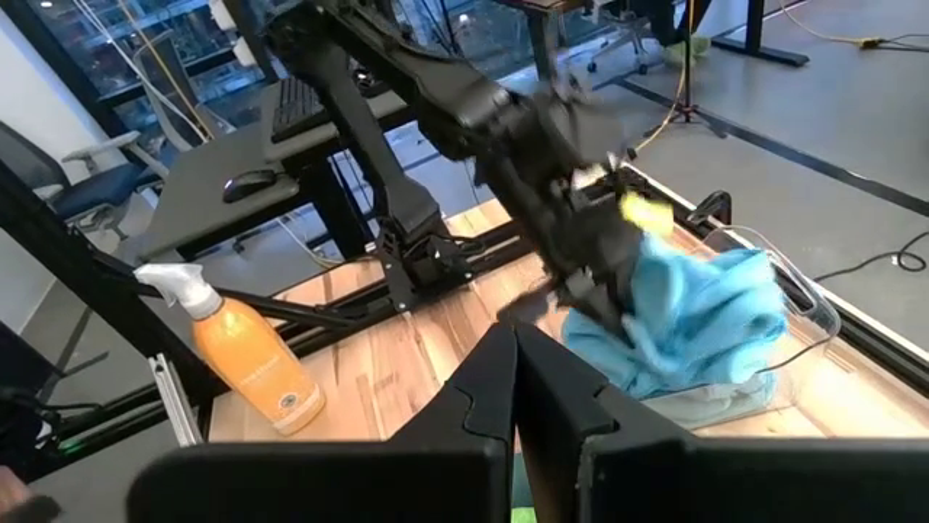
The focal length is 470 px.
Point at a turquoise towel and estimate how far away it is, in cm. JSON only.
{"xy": [704, 327], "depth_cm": 38.8}
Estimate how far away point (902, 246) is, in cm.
155.6
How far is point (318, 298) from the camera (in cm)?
79.7
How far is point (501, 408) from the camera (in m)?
0.066
